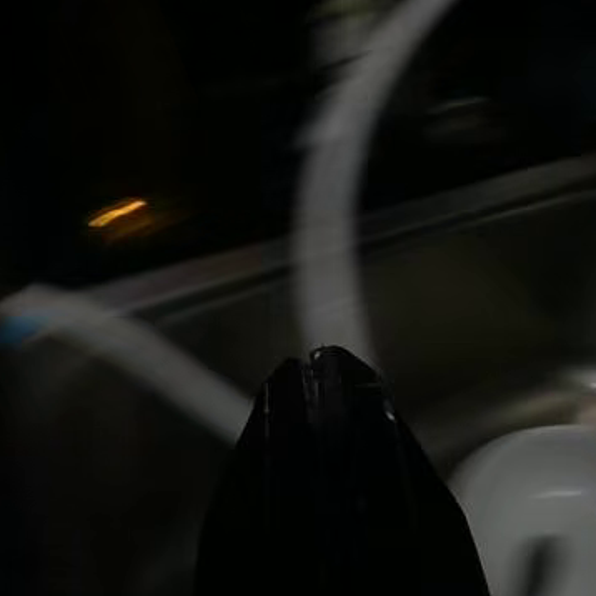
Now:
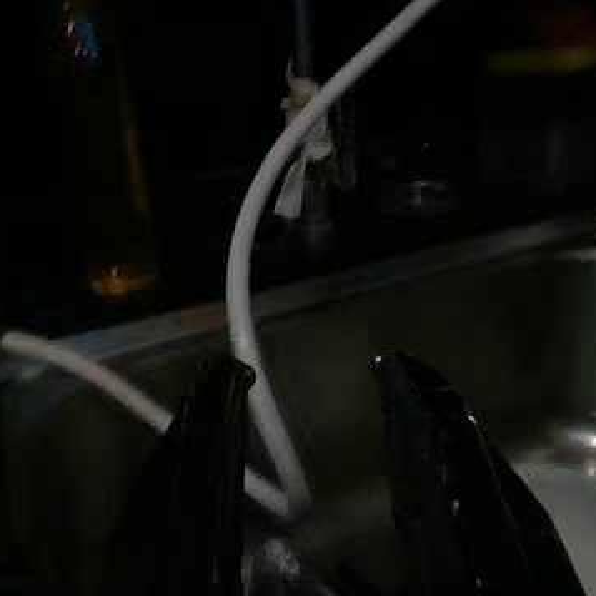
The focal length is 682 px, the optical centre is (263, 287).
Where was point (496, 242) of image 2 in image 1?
[547, 178]
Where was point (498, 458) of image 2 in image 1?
on the gripper
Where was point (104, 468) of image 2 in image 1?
[138, 438]
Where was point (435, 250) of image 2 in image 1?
[485, 186]
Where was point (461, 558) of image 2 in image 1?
on the gripper
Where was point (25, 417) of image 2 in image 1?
[54, 390]
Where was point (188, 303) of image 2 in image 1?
[224, 247]
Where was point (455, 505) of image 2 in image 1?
on the gripper
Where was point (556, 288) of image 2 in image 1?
out of view
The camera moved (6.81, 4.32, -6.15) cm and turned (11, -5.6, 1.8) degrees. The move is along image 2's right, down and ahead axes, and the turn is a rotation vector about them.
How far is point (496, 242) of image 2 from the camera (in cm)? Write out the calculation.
In image 1: (547, 178)
Lens distortion: small
Without the rotation = (547, 178) rotated by (-11, 5.6, -1.8) degrees = (623, 298)
Parallax in x = 623 - 496 = 127 px
Pixels from centre = 623 - 263 = 360 px
Depth = (focal length × move right - pixels from centre × move ahead) / parallax = (682 × 6.81 - 360 × (-6.15)) / 127 = (4644.42 - (-2214)) / 127 = 6858.42 / 127 = 54.0 cm
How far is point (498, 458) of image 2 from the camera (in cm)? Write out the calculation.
In image 1: it moves with the camera, so can't triangulate
Estimated depth ≈ 7.7 cm
